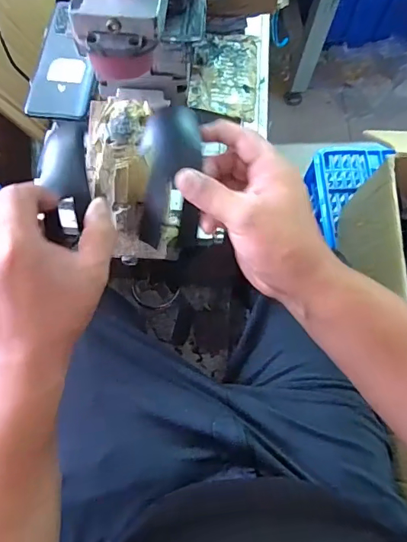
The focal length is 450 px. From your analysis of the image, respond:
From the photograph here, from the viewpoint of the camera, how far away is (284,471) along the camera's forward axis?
516 millimetres

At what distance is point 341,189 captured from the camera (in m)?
0.879

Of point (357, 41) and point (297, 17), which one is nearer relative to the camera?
point (297, 17)

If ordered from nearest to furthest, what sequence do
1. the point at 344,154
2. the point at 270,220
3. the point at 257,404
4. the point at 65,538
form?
the point at 270,220 → the point at 65,538 → the point at 257,404 → the point at 344,154

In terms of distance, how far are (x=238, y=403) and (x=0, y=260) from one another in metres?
0.353

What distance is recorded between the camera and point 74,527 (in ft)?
1.560

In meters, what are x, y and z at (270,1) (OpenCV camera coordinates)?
(0.088, -0.354, 0.578)

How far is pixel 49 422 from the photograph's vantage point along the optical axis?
0.356 metres

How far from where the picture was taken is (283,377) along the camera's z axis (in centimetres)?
57.6

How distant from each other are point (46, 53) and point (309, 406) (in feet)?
1.701

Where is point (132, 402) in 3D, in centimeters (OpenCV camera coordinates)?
(-8.2, 15.0, 52.5)

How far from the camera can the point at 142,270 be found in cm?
107.0

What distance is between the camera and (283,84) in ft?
4.650

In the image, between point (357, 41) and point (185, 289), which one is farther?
point (357, 41)

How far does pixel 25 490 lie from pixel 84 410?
6.51 inches

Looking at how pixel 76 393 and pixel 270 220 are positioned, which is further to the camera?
pixel 76 393

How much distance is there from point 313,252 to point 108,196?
18.6cm

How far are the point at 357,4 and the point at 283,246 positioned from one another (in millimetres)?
1379

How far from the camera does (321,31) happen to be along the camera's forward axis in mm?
1151

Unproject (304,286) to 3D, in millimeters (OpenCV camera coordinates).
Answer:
(73, 11, 335)

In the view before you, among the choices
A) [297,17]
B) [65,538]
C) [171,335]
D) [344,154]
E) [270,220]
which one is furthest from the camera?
[297,17]

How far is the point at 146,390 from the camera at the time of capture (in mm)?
531

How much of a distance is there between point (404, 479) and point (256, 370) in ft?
0.676
